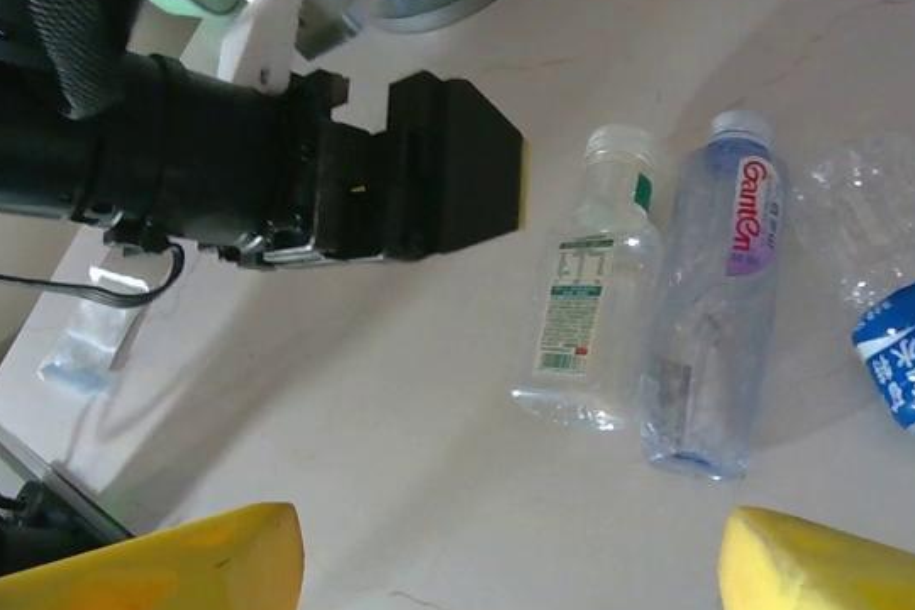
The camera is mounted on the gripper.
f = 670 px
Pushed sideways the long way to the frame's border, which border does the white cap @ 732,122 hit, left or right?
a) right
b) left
b
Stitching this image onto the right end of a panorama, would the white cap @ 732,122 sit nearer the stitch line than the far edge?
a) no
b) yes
a
